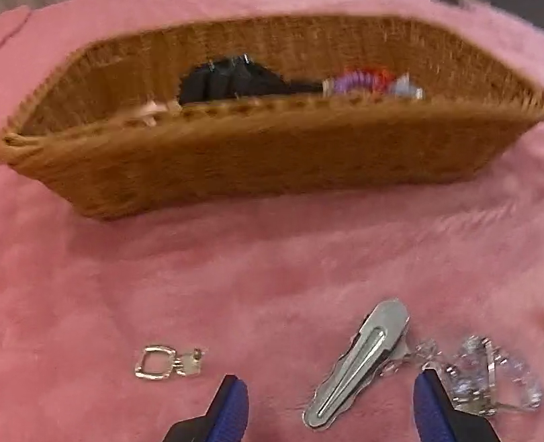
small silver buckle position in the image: (162, 363)
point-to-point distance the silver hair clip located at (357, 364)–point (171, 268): 3.6 inches
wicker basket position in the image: (266, 158)
